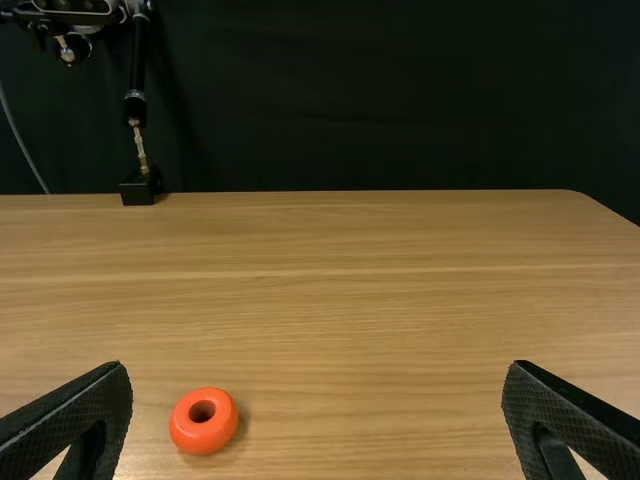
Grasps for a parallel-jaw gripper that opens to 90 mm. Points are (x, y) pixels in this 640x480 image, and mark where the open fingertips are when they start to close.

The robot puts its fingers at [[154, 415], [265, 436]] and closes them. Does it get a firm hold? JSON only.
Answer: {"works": true}

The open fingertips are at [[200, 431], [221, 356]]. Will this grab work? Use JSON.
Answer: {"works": false, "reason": "finger_hits_object"}

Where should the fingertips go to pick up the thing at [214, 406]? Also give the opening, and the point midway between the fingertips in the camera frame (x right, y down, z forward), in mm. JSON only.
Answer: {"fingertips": [[155, 445], [254, 411]], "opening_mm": 65, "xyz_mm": [-71, 124, 256]}

